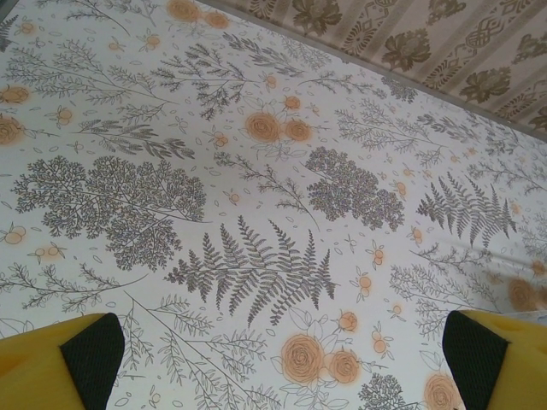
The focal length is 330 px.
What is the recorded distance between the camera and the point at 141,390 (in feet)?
0.811

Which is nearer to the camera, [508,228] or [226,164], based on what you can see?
[226,164]

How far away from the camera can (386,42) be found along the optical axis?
18.22 inches

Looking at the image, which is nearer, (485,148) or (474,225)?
(474,225)

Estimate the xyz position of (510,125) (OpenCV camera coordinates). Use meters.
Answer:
(0.377, -0.129, 0.530)

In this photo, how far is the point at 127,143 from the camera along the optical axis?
317mm

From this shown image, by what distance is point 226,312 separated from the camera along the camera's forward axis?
28.7cm

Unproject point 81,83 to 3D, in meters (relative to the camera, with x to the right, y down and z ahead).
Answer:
(-0.192, -0.121, 0.326)

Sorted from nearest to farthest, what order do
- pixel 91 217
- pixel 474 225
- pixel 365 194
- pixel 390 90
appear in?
pixel 91 217
pixel 365 194
pixel 474 225
pixel 390 90

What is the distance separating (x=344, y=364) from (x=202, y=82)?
324 millimetres

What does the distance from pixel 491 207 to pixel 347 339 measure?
0.281 meters

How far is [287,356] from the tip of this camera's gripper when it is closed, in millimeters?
217

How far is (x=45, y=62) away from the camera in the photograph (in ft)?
1.059

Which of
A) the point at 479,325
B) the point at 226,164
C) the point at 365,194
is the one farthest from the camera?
the point at 365,194

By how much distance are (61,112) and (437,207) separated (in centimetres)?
42.0

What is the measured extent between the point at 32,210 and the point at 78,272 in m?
0.066

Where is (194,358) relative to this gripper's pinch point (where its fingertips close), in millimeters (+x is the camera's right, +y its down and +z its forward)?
(-68, 88, 172)

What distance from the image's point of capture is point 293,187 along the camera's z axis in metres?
0.355

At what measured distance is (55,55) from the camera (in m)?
0.329

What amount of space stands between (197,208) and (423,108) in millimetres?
353

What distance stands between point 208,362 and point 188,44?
0.339 meters

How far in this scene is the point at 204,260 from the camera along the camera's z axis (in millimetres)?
298

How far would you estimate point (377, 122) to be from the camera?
0.430 metres

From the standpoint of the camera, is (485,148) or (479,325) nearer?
(479,325)

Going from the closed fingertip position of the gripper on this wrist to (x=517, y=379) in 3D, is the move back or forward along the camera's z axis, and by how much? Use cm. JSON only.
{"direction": "back", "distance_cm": 2.7}

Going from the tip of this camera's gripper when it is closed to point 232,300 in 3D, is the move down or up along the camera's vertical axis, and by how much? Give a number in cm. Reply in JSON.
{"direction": "down", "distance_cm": 4.9}

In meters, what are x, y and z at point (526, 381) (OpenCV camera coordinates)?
(0.049, 0.034, 0.064)
